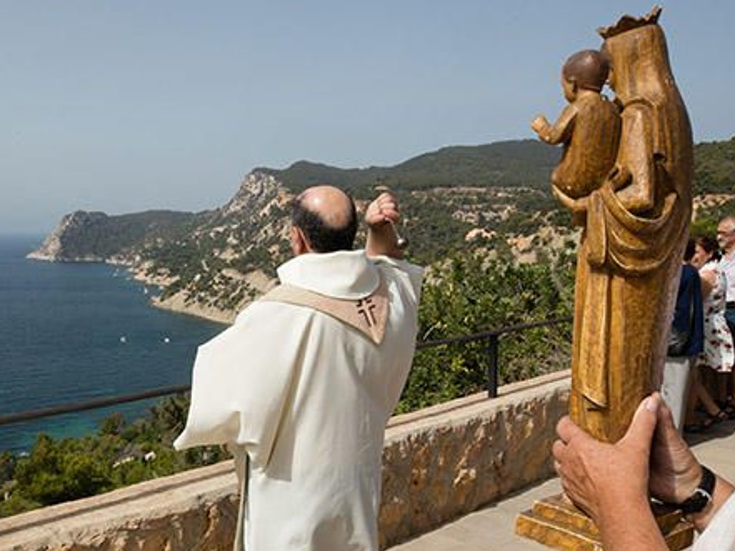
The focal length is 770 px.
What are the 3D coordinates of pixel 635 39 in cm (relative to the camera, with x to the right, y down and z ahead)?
(123, -111, 414)

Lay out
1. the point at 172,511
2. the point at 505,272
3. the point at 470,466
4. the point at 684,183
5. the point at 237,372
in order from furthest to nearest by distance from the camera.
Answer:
1. the point at 505,272
2. the point at 470,466
3. the point at 684,183
4. the point at 172,511
5. the point at 237,372

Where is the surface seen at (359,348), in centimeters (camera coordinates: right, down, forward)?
(-4, 25, 261)

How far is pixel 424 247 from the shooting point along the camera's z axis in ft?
185

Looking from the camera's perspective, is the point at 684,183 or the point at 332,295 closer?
the point at 332,295

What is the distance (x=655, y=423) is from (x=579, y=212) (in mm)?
2958

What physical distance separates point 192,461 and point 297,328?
2725cm

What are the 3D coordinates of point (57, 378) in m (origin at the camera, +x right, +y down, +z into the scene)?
(-26.45, 8.88, 61.78)

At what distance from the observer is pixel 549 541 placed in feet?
15.3

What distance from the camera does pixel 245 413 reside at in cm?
242

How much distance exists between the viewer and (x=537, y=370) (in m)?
9.25

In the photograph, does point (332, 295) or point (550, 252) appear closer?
point (332, 295)

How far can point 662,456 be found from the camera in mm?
1441

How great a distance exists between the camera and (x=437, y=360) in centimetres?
1186

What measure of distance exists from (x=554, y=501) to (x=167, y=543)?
2645 mm

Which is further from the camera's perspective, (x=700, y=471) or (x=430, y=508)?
(x=430, y=508)

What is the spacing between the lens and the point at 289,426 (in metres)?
2.51

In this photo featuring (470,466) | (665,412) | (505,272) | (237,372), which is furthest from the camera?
(505,272)

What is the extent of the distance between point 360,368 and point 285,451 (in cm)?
37

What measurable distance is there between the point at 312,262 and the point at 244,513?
904 millimetres

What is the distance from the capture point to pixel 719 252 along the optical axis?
305 inches

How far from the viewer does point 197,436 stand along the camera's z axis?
2464 mm

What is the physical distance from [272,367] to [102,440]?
30566 mm
